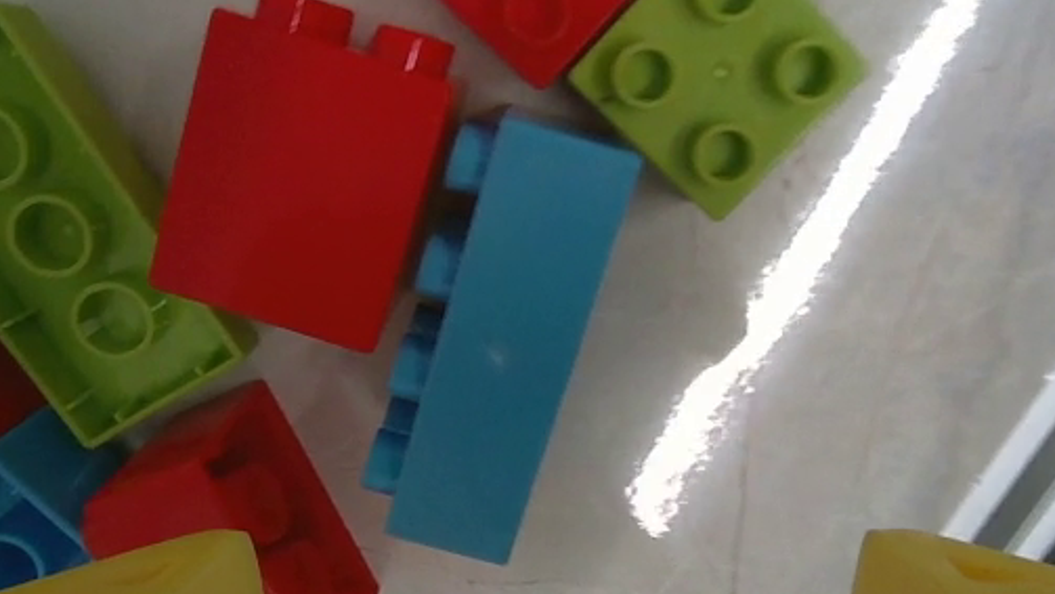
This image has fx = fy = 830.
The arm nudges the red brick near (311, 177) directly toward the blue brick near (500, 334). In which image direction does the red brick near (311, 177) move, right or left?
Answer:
Right.
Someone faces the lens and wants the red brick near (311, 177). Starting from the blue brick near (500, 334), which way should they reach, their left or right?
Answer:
Right.
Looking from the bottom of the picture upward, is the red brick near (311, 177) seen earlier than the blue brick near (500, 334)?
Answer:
No.
